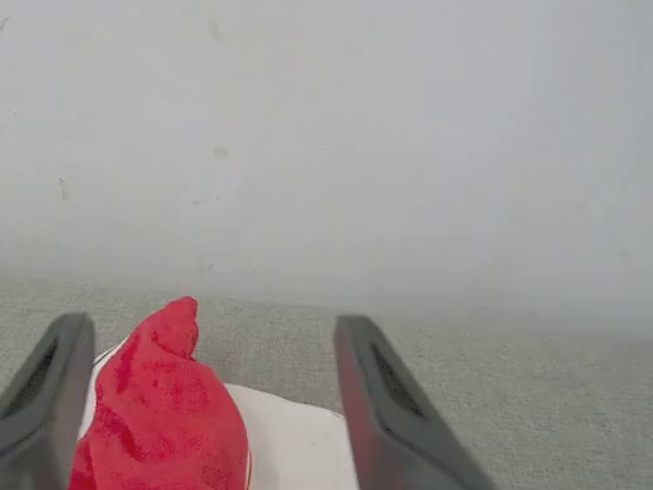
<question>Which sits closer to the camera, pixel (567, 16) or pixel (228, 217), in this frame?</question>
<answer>Pixel (567, 16).</answer>
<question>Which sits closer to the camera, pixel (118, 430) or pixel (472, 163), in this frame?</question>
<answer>Pixel (118, 430).</answer>
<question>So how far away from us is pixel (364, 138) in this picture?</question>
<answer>18.2 inches.</answer>
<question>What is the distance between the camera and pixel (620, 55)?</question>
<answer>17.0 inches.</answer>
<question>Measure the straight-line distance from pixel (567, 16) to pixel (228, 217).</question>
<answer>10.5 inches.</answer>
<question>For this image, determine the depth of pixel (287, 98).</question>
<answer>17.4 inches.</answer>
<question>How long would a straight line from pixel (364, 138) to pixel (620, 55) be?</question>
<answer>6.5 inches.</answer>
